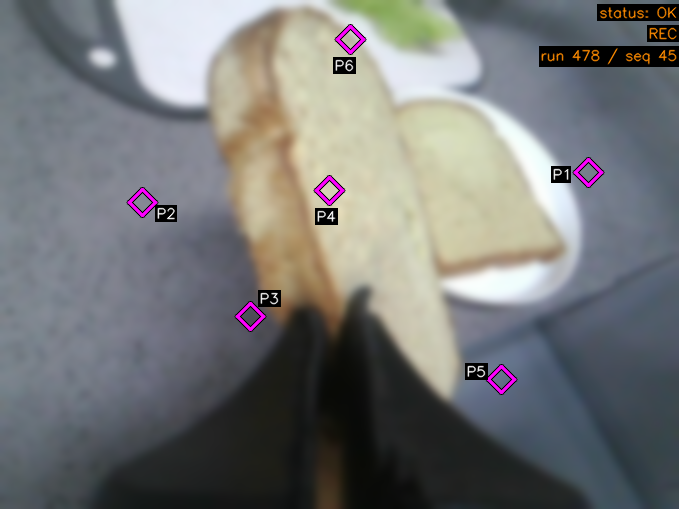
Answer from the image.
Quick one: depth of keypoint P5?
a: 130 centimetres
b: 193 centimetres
a: 130 centimetres
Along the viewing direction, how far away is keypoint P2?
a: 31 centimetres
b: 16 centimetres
a: 31 centimetres
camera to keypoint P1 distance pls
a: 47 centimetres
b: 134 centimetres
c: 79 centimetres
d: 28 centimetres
a: 47 centimetres
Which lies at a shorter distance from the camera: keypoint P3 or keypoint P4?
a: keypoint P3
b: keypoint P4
b: keypoint P4
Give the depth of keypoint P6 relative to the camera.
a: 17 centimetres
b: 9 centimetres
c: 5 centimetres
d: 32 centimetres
a: 17 centimetres
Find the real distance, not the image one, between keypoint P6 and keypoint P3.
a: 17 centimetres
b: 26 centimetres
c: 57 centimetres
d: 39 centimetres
a: 17 centimetres
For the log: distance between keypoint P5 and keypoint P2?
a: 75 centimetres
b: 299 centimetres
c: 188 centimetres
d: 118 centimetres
d: 118 centimetres
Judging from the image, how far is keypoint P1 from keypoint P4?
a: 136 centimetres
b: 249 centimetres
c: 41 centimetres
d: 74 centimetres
c: 41 centimetres
